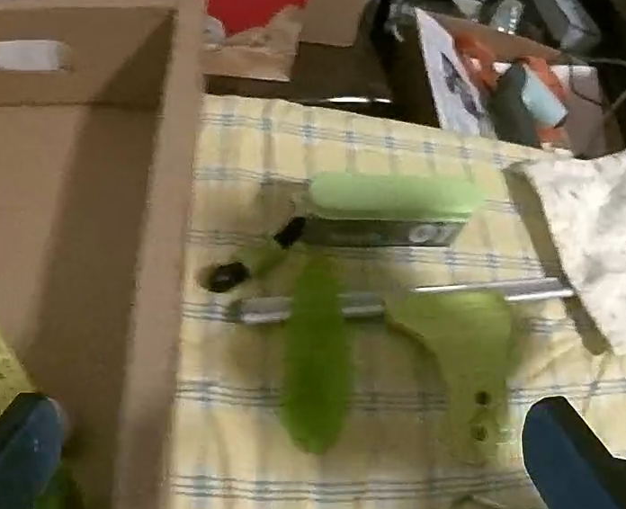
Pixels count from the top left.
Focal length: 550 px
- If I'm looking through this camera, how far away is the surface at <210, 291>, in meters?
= 0.290
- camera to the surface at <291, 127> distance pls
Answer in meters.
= 0.371
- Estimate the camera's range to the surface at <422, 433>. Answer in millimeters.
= 269
